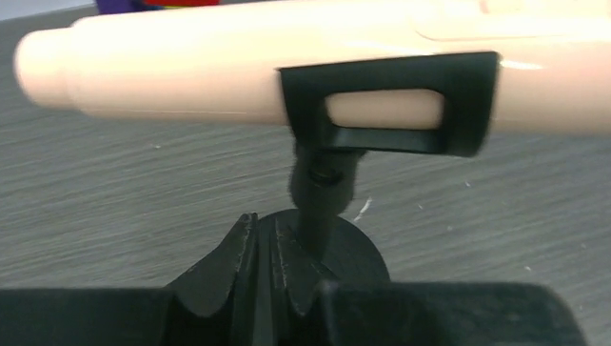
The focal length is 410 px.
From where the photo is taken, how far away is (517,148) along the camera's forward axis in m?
0.338

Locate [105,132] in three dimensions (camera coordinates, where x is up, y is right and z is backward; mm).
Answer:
(35, -175, -344)

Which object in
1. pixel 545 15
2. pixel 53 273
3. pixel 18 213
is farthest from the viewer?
pixel 18 213

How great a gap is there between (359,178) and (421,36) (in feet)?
0.762

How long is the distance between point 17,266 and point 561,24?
0.330 meters

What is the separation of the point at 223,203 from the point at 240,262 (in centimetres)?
21.5

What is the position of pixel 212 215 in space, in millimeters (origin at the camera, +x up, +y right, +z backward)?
(-32, -69, -299)

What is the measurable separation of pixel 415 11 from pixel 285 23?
0.029m

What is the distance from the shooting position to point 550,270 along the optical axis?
0.919ft

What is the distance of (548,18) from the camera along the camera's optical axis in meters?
0.088

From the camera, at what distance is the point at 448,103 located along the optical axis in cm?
9.1

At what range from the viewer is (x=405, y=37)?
9.0cm

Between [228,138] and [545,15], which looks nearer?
[545,15]

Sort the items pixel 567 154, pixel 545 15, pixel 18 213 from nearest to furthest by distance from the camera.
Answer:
pixel 545 15, pixel 18 213, pixel 567 154

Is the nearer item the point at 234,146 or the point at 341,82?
the point at 341,82

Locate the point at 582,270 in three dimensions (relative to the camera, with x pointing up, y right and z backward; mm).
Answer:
(-63, 179, -281)

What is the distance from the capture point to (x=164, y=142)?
338mm

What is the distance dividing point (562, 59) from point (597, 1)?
1.4 cm

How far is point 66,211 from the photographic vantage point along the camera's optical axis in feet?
0.979

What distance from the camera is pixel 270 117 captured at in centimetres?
10.5

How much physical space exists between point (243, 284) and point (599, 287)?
0.279m

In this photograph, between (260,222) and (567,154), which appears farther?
(567,154)

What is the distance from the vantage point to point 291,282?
0.273ft
